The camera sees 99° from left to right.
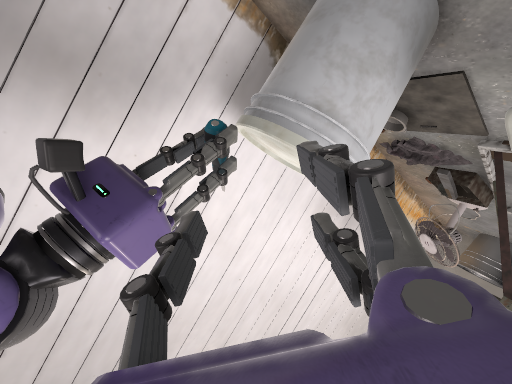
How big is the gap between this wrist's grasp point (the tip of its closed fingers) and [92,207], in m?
0.144

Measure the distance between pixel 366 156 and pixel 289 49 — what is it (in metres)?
0.258

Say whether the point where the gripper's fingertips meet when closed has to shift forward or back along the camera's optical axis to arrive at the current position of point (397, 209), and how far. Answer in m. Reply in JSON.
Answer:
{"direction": "back", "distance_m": 0.085}

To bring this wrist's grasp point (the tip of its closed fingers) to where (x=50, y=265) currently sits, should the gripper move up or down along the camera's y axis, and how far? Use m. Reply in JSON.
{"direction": "down", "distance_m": 0.039}

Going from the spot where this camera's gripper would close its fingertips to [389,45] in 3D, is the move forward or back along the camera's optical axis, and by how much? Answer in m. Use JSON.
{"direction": "forward", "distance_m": 0.225}

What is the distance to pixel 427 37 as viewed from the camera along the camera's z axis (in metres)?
0.410

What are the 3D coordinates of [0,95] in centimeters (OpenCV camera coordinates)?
(-54.0, -20.4, 46.8)

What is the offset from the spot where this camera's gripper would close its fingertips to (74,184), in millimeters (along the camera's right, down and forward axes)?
(-148, -24, 36)

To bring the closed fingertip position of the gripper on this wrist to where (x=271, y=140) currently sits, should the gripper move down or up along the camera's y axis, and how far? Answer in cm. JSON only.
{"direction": "up", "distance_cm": 12.6}

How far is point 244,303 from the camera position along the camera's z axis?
1028 millimetres

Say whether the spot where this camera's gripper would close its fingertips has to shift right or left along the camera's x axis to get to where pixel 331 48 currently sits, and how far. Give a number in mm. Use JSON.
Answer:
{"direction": "right", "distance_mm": 128}

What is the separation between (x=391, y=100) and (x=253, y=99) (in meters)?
0.266

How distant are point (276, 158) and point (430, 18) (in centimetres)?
41.1

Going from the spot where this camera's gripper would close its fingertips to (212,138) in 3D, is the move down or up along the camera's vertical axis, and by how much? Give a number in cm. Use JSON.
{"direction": "up", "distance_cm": 8.5}

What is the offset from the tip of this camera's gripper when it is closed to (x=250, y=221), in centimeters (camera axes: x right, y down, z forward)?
(-2.1, 10.0, 74.1)

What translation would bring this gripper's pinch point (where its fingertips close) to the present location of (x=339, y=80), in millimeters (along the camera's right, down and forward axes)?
(139, -203, 221)

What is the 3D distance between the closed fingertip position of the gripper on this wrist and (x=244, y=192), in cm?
68.8

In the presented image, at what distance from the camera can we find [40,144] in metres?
0.159

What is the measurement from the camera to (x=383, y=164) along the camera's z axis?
7.7 cm

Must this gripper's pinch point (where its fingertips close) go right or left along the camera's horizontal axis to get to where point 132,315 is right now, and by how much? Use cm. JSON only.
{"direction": "left", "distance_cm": 4.5}
